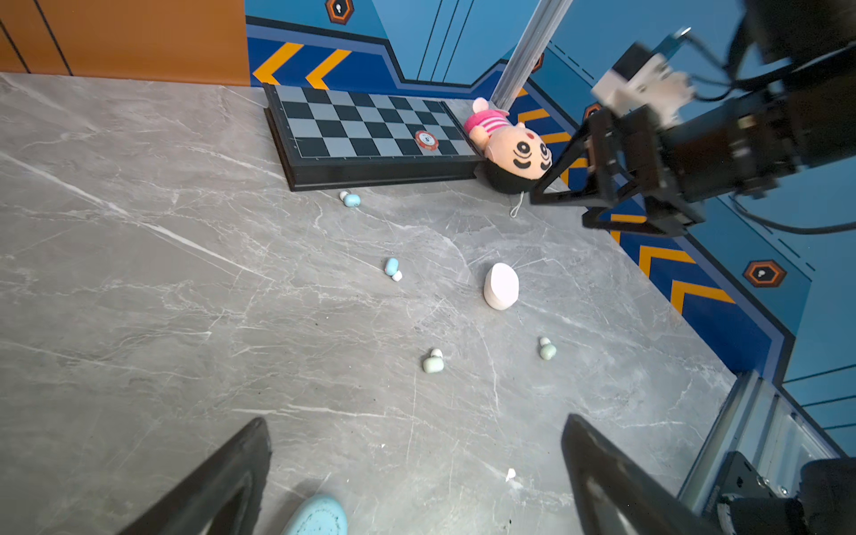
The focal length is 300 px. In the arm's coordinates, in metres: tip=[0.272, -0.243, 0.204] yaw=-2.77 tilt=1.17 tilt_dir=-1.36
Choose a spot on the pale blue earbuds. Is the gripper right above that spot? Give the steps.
Pale blue earbuds: pixel (391, 268)
Where the gripper would land: (326, 485)
Error right in the image ≈ 0.037 m
Error up in the image ≈ 0.196 m
Image right, in the arm's axes = (cos(yaw), sin(yaw)) = (cos(-2.77), sin(-2.77)) = (-0.932, -0.363)
Image up, in the arm's axes = (-sin(yaw), cos(yaw)) = (0.363, -0.932)
Move = error right × image right + error up × image up = 0.037 × (-0.932, -0.363) + 0.196 × (0.363, -0.932) = (0.037, -0.196) m
New position = tip + move = (0.272, -0.243) + (0.037, -0.196) = (0.309, -0.439) m
Distance to move = √(0.037² + (-0.196)²) = 0.199 m
Lined up (within 0.02 m)? 0.199 ≥ 0.02, so no
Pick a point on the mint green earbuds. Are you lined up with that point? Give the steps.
Mint green earbuds: pixel (433, 364)
Where the gripper would land: (326, 485)
Error right in the image ≈ 0.087 m
Error up in the image ≈ 0.096 m
Image right, in the arm's axes = (cos(yaw), sin(yaw)) = (cos(-2.77), sin(-2.77)) = (-0.932, -0.363)
Image up, in the arm's axes = (-sin(yaw), cos(yaw)) = (0.363, -0.932)
Move = error right × image right + error up × image up = 0.087 × (-0.932, -0.363) + 0.096 × (0.363, -0.932) = (-0.046, -0.121) m
New position = tip + move = (0.272, -0.243) + (-0.046, -0.121) = (0.226, -0.364) m
Distance to move = √((-0.046)² + (-0.121)²) = 0.129 m
Lined up (within 0.02 m)? 0.129 ≥ 0.02, so no
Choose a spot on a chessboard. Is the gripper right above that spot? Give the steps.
Chessboard: pixel (370, 129)
Where the gripper would land: (326, 485)
Error right in the image ≈ -0.016 m (measured parallel to the ground, though from here the point appears right of the landing spot)
Error up in the image ≈ 0.399 m
Image right, in the arm's axes = (cos(yaw), sin(yaw)) = (cos(-2.77), sin(-2.77)) = (-0.932, -0.363)
Image up, in the arm's axes = (-sin(yaw), cos(yaw)) = (0.363, -0.932)
Move = error right × image right + error up × image up = -0.016 × (-0.932, -0.363) + 0.399 × (0.363, -0.932) = (0.160, -0.366) m
New position = tip + move = (0.272, -0.243) + (0.160, -0.366) = (0.432, -0.609) m
Distance to move = √(0.160² + (-0.366)²) = 0.399 m
Lined up (within 0.02 m)? 0.399 ≥ 0.02, so no
